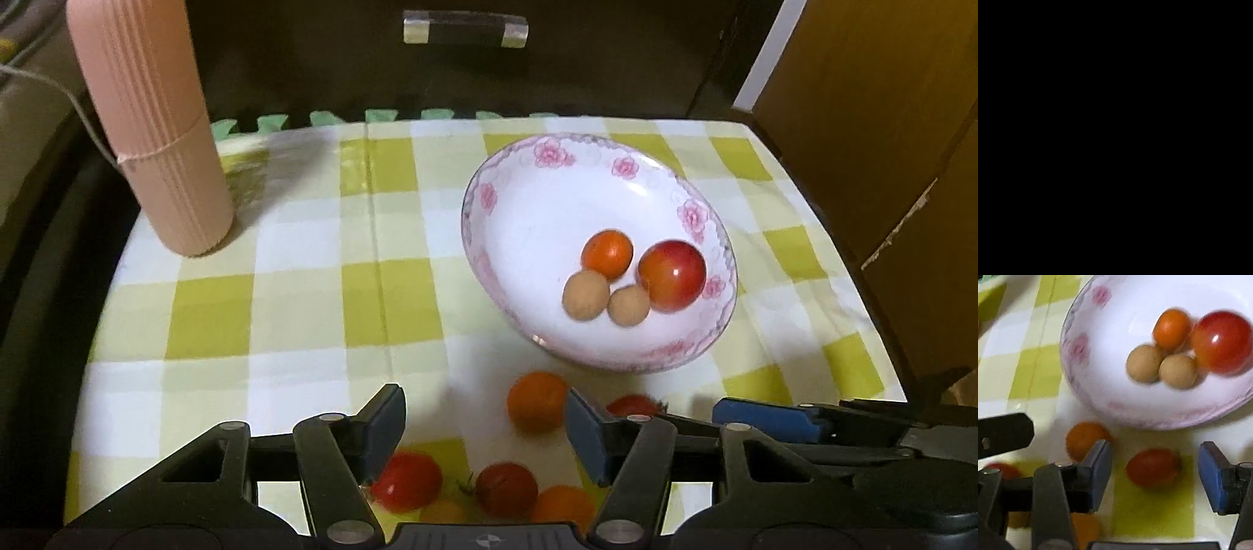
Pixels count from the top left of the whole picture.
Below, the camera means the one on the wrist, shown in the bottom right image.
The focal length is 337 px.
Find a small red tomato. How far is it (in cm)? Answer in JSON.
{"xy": [1154, 467], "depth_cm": 19.9}
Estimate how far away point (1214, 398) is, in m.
0.221
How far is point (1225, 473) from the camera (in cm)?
10.2
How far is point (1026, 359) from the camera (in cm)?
30.9
